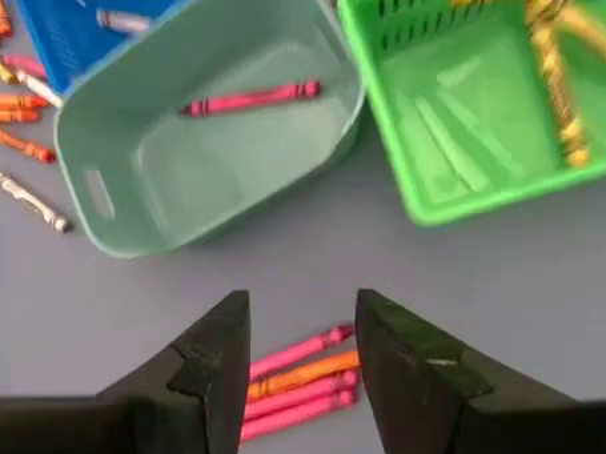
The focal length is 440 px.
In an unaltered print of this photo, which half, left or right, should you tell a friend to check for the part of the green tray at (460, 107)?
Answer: right
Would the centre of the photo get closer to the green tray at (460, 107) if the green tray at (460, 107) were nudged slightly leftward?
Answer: yes
